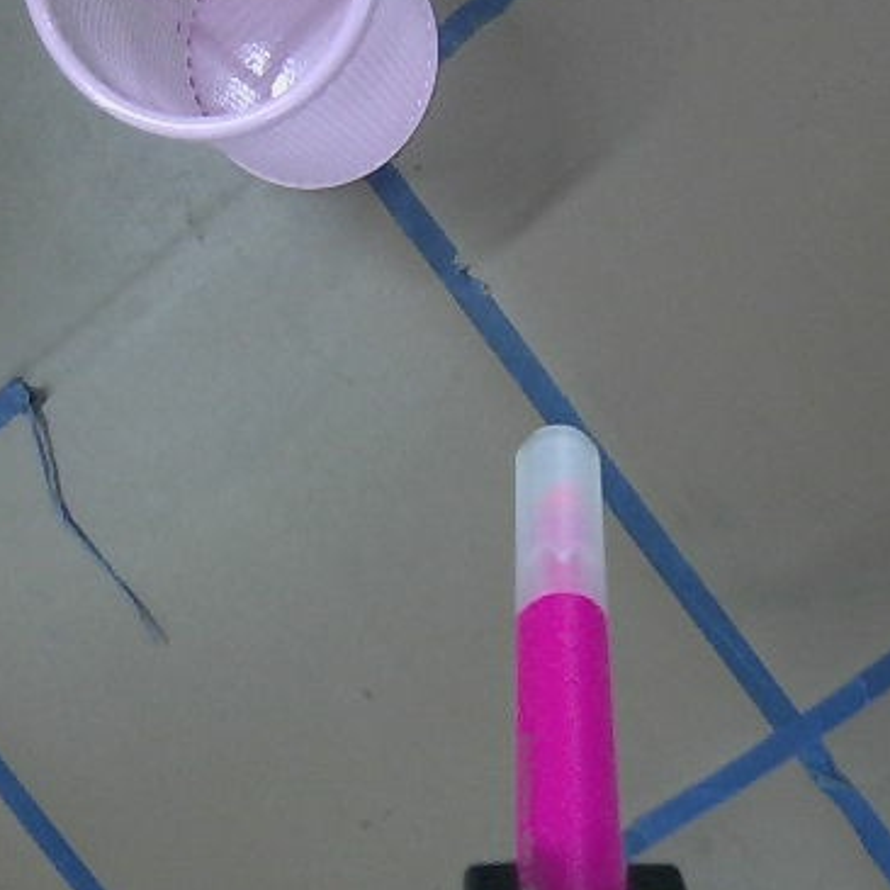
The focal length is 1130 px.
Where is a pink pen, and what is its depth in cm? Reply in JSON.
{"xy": [567, 769], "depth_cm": 16.7}
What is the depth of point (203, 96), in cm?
36.4
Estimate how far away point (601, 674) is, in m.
0.181
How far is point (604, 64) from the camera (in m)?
0.352
